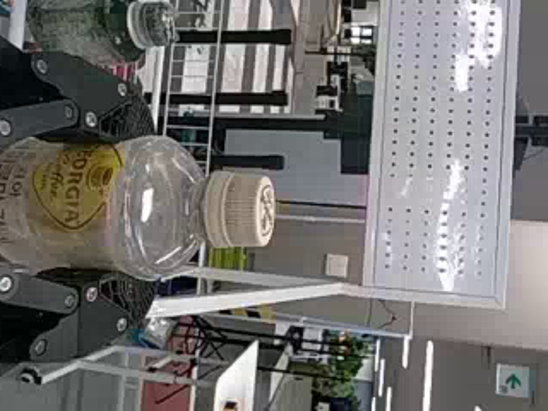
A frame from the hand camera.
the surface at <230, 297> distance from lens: 38 centimeters
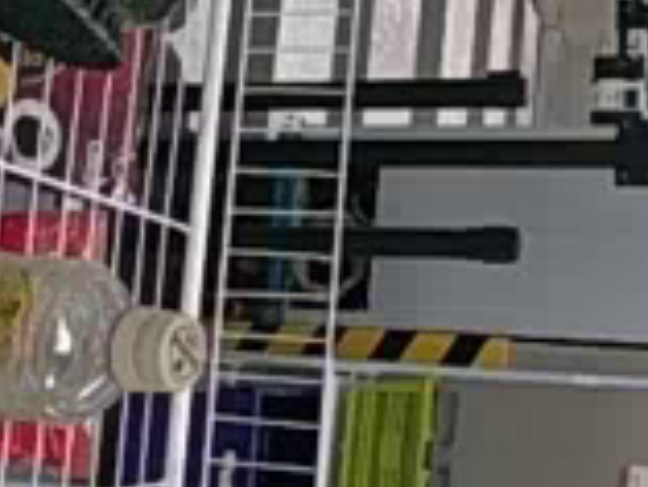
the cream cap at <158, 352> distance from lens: 34 centimeters
